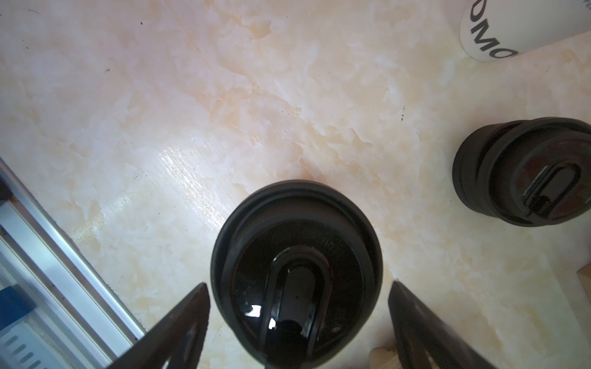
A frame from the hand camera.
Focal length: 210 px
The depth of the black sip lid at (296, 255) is 9.3 cm.
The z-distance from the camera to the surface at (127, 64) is 19.6 cm.
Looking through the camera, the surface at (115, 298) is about 21.9 cm away.
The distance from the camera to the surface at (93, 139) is 20.2 cm.
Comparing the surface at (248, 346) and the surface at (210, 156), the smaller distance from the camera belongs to the surface at (248, 346).
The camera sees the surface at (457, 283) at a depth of 23.3 cm.
